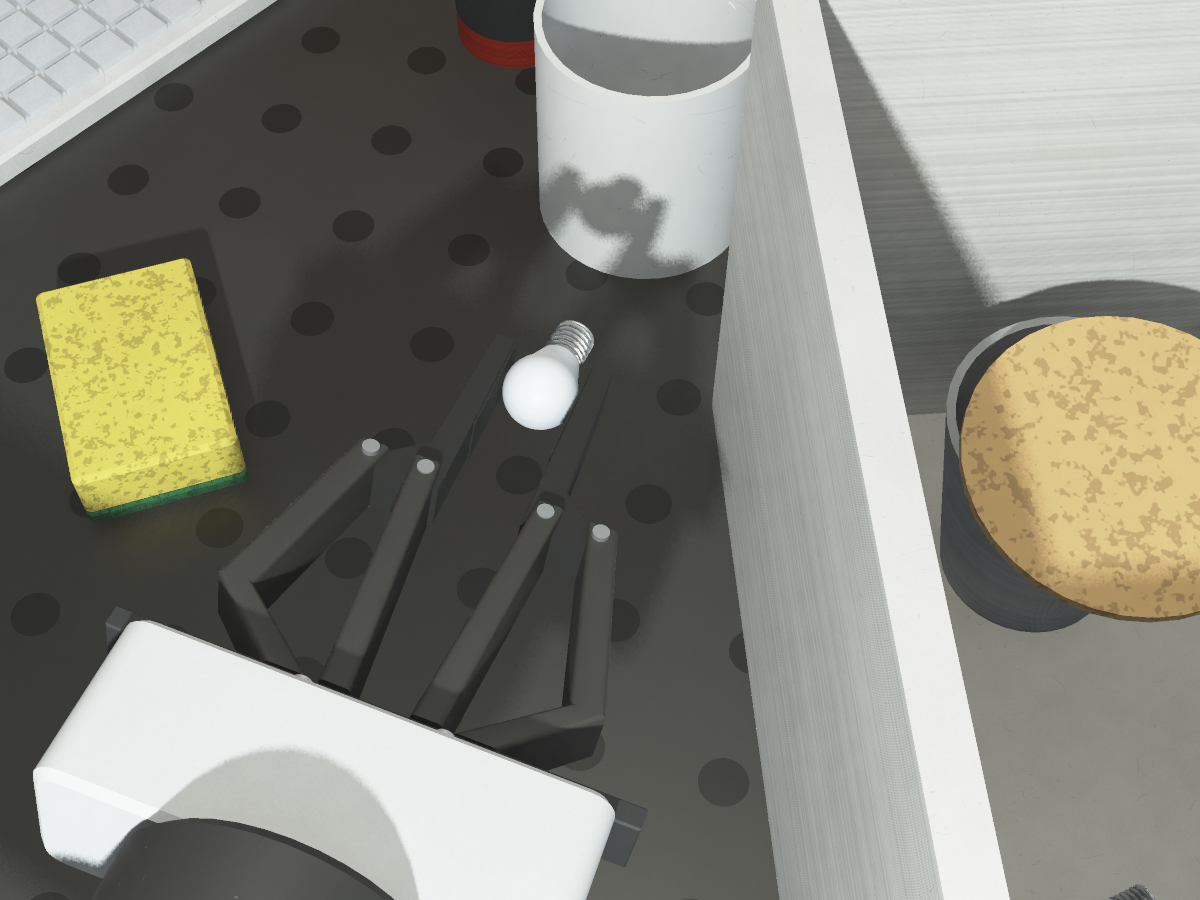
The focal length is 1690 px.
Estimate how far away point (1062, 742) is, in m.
0.57
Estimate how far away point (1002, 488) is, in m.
0.52
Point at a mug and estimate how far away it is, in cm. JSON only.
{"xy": [637, 151], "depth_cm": 62.0}
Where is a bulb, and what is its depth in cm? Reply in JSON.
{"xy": [548, 378], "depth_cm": 45.8}
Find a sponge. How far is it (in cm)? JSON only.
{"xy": [139, 390], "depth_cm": 61.5}
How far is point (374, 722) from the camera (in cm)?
36.8
